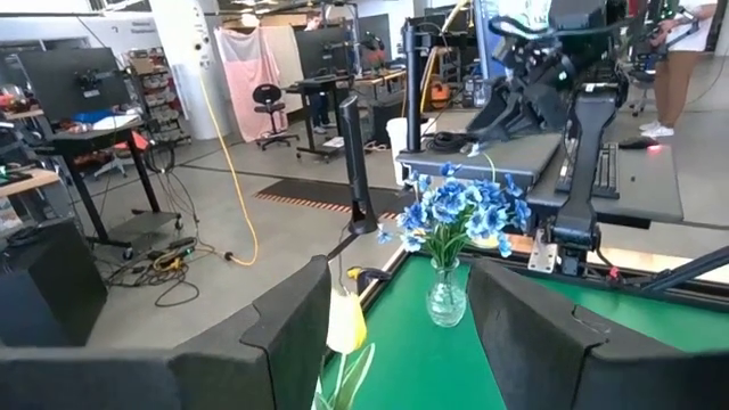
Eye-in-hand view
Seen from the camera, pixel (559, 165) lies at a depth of 1.17 m.
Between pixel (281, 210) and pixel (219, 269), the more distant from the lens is pixel (281, 210).
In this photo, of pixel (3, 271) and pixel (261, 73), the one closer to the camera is pixel (3, 271).
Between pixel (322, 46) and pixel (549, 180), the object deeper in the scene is pixel (322, 46).
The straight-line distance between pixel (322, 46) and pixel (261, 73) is 1.71 m.
